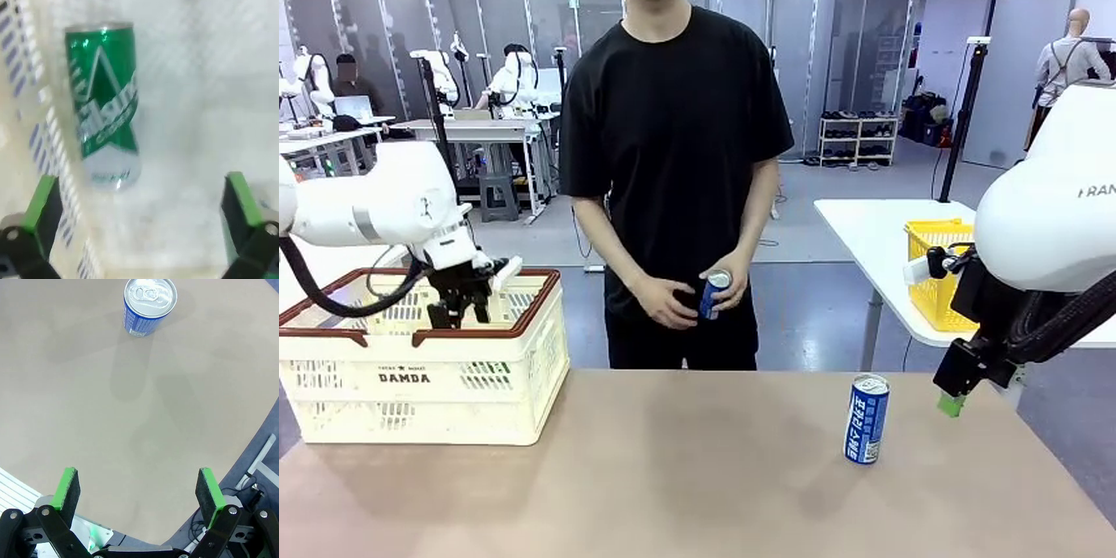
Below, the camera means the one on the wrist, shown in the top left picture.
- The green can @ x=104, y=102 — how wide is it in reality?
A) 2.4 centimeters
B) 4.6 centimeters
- B
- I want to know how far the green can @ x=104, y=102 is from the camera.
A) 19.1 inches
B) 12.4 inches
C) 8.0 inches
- C
